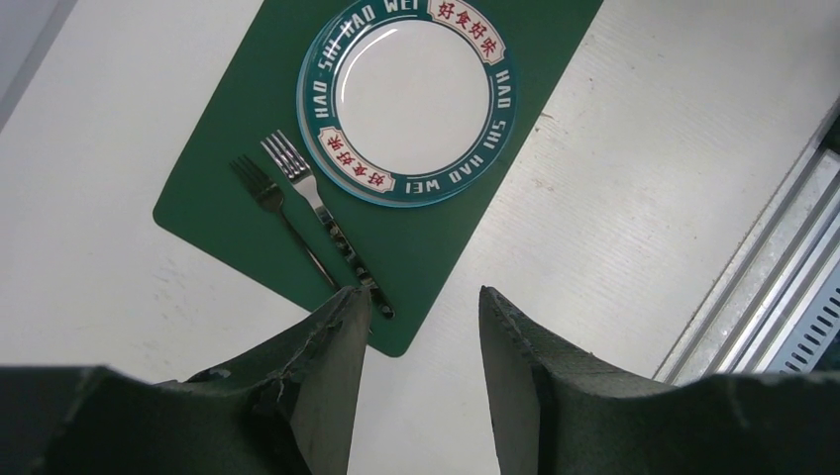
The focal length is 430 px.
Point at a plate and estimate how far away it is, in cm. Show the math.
Pixel: (406, 81)
Endpoints: (298, 103), (516, 103)
Apparent span = 516 - 298 = 218 px
Physical span ≈ 20.6 cm
Distance from the camera = focal length × physical span / apparent span = 430 × 20.6 / 218 = 40.6 cm
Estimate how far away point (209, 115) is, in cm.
42.1
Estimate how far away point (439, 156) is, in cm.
41.4
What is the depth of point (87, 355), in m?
0.435
